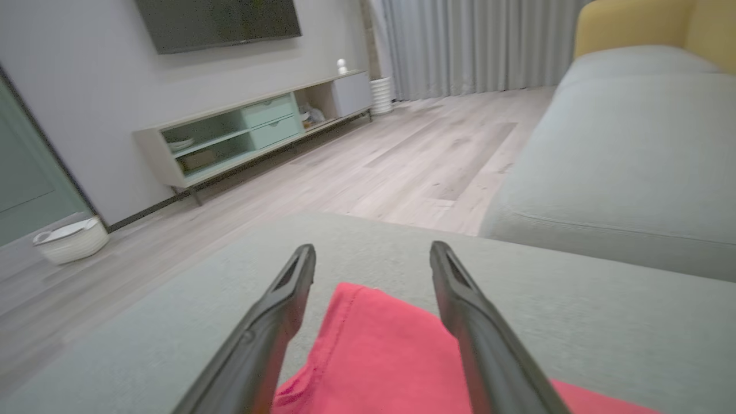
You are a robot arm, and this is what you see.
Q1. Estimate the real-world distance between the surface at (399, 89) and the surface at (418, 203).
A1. 3.03 metres

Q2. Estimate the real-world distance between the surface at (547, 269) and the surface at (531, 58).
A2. 3.43 metres

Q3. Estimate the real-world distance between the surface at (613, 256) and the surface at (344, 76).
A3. 2.65 metres

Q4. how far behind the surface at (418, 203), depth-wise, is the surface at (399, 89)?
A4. 2.47 metres

